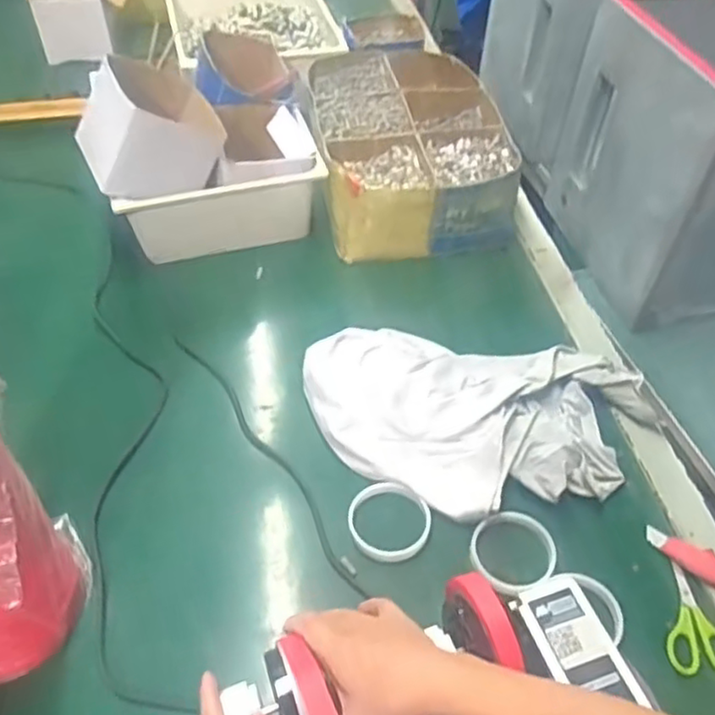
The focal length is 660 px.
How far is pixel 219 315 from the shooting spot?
2.980 ft

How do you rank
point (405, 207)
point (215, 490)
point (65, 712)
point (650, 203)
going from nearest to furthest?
point (65, 712), point (215, 490), point (650, 203), point (405, 207)

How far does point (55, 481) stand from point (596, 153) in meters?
0.793

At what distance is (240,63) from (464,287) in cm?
49.3

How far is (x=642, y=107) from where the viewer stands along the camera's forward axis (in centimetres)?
81.1

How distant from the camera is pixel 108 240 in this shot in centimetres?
99.0

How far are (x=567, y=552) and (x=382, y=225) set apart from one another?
49.8 cm

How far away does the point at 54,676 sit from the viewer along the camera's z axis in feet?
1.893

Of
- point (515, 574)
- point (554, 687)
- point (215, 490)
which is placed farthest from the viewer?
point (215, 490)

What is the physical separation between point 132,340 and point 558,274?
585mm

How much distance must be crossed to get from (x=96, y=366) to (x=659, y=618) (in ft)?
2.215

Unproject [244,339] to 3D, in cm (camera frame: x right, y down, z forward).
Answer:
(-14.6, -2.2, 87.6)

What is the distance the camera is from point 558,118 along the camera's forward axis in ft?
3.458

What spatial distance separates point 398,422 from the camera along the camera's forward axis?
28.02 inches

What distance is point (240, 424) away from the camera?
0.762 meters

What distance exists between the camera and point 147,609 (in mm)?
613

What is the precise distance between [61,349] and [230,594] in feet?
1.240

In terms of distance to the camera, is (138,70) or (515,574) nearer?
(515,574)

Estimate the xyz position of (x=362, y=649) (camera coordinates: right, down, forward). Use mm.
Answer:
(3, 185, 408)

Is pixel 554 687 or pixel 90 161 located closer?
pixel 554 687

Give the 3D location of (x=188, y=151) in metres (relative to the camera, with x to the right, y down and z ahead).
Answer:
(-0.221, -0.267, 0.899)

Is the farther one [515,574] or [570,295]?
[570,295]

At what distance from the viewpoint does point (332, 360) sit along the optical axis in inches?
30.08
